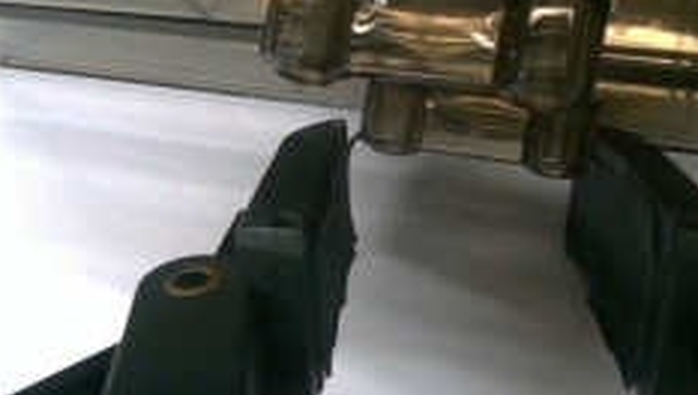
Looking at pixel (588, 157) and pixel (181, 228), the camera sits closer to pixel (588, 157).
In this image, the depth of pixel (181, 381) is roughly 0.058m.
For pixel (684, 387) versus pixel (7, 261), the deeper object is pixel (7, 261).
The estimated depth of pixel (510, 118) from the camera is 0.083m.
The camera sees pixel (453, 115) at a depth of 0.086m.
Between pixel (510, 118) and pixel (453, 115), the distance is 0.008m.
The straight-line distance between pixel (684, 387) and pixel (181, 228) is 0.093m.
